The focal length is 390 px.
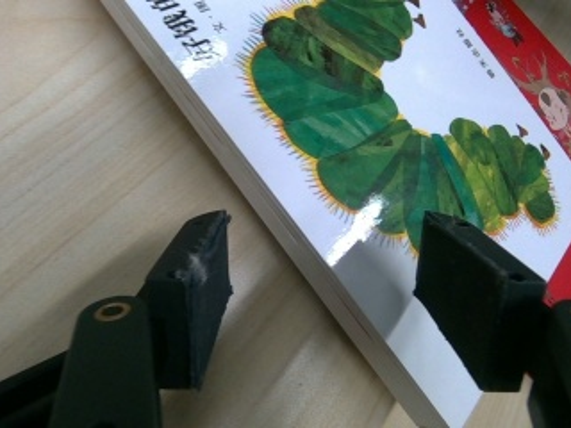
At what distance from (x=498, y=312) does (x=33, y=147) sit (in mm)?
122

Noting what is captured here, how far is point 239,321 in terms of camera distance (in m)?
0.12

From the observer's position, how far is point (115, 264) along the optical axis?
109mm

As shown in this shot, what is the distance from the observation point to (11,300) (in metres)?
0.10

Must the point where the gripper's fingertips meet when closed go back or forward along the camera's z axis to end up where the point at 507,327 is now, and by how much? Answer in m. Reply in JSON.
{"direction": "back", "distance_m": 0.045}

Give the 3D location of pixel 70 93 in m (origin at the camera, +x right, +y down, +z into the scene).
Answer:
(-0.065, -0.036, 0.117)

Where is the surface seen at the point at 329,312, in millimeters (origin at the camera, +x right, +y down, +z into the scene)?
(15, 34, 132)

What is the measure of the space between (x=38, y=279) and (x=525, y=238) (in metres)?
0.17

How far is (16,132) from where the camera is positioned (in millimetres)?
108

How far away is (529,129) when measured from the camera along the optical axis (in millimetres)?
192

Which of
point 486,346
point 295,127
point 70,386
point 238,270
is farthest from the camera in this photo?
point 238,270

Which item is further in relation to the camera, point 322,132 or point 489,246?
point 322,132

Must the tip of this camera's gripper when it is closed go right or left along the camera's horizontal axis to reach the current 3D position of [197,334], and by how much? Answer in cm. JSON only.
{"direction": "left", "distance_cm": 2.8}

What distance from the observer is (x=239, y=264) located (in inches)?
4.87

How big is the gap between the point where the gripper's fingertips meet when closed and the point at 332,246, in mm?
10

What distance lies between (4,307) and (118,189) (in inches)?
1.62

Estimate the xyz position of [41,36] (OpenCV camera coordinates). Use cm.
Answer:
(-7.4, -5.4, 11.8)

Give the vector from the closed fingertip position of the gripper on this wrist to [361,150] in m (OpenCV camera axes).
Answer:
(0.012, -0.026, 0.002)

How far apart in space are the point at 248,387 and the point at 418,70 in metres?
0.13

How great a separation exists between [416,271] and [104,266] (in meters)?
0.09

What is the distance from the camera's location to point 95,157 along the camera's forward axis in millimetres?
115

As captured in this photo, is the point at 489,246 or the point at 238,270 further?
the point at 238,270

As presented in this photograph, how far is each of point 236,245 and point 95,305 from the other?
60mm

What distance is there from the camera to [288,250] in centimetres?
12.8

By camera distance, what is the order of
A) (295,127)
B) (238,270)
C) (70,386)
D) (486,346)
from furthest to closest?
(238,270) → (295,127) → (486,346) → (70,386)

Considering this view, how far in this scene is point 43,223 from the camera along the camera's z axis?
105 mm

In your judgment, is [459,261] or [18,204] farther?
[18,204]
